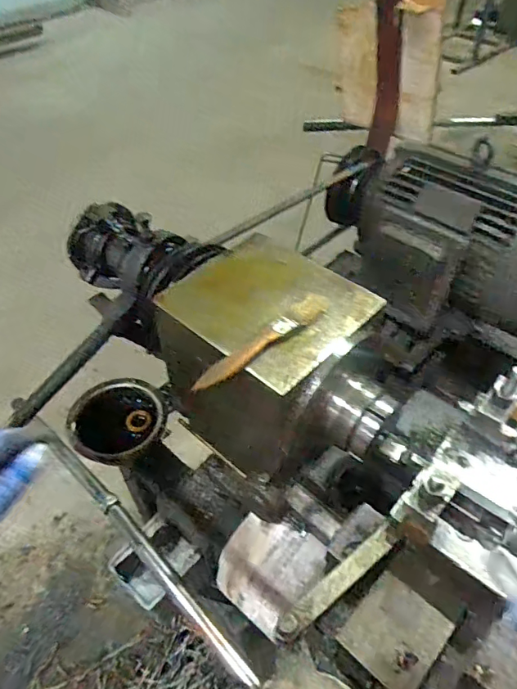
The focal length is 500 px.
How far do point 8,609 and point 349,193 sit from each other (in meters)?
1.270

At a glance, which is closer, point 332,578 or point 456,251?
point 332,578

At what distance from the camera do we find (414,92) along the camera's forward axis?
860 mm

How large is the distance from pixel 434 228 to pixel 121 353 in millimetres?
533

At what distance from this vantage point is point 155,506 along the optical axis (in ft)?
2.317

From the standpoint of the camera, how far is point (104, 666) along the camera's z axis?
113.2 centimetres

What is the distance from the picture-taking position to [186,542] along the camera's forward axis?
2.185ft

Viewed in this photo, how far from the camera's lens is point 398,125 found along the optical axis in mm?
910

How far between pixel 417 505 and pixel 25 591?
1.235m

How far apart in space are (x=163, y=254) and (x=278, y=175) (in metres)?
0.540

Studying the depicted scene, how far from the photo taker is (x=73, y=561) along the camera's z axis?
132.6 cm

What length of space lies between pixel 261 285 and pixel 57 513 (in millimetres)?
1143

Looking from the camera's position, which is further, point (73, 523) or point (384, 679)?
point (73, 523)

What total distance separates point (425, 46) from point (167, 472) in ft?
2.546

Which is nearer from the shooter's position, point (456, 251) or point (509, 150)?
point (456, 251)

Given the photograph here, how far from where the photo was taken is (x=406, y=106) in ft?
2.904

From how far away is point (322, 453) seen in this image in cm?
57.6

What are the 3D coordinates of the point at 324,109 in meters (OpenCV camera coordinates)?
(0.133, -0.476, 1.003)

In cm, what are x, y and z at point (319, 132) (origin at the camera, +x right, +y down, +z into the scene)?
(12.6, -43.8, 102.4)

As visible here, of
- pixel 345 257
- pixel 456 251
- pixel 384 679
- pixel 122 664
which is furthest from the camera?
pixel 122 664

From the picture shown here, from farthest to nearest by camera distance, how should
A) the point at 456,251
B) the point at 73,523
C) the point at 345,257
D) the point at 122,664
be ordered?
the point at 73,523
the point at 122,664
the point at 345,257
the point at 456,251

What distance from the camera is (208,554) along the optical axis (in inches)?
26.45

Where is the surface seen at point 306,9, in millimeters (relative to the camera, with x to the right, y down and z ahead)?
(86, -600, 888)
